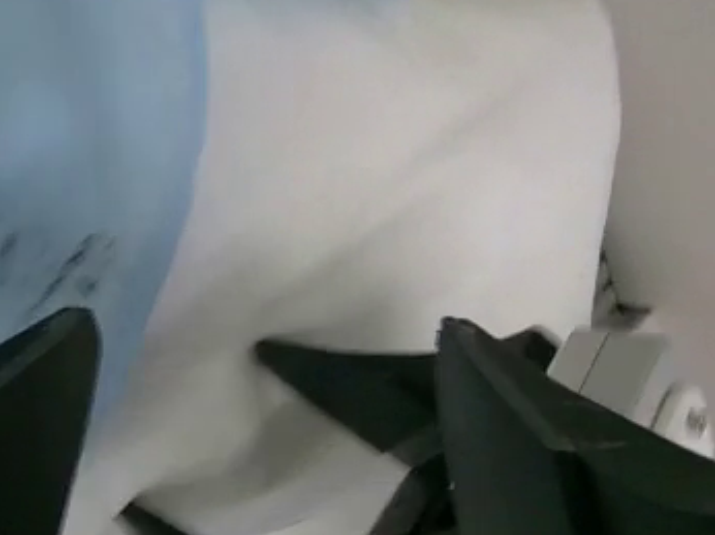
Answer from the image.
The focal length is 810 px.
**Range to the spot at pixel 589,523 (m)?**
about 0.074 metres

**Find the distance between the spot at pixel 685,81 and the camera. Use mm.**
about 709 millimetres

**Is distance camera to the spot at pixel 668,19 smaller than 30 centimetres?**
no

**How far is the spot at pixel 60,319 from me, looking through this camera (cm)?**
about 13.5 centimetres

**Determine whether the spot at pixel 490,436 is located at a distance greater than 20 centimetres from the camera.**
no

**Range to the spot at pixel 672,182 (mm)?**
about 765 millimetres

